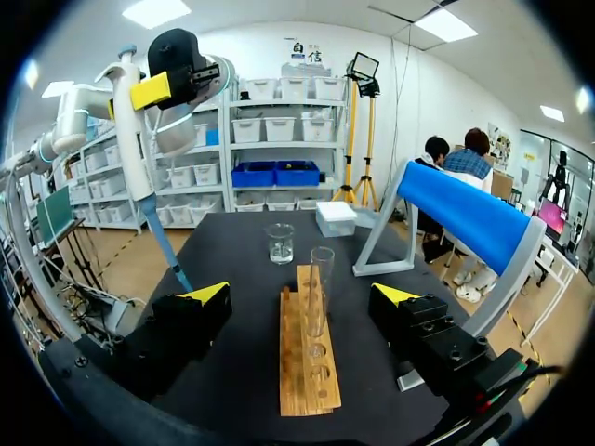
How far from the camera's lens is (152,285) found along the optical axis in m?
1.233

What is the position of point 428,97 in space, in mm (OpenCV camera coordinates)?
(1856, -1771, 2023)

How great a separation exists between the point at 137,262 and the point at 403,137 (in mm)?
3560

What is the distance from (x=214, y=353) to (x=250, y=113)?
88.70 inches

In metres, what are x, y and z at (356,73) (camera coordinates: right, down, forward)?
(0.477, -1.250, 1.321)

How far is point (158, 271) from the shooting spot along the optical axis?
1.392 m

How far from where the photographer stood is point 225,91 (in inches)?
57.46

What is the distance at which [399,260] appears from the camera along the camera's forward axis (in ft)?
1.546

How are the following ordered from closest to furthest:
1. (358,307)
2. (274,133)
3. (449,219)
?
(449,219)
(358,307)
(274,133)

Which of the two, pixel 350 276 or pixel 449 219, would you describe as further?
pixel 350 276

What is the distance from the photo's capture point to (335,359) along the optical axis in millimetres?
245

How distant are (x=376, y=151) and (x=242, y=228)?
7.369 ft

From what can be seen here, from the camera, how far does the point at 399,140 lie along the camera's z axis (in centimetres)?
229.7

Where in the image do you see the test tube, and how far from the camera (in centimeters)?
(323, 283), 17.3 centimeters

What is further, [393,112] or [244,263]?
[393,112]

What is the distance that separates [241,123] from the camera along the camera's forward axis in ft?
5.334

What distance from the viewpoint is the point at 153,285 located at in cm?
123.8

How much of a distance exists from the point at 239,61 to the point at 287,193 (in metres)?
1.790
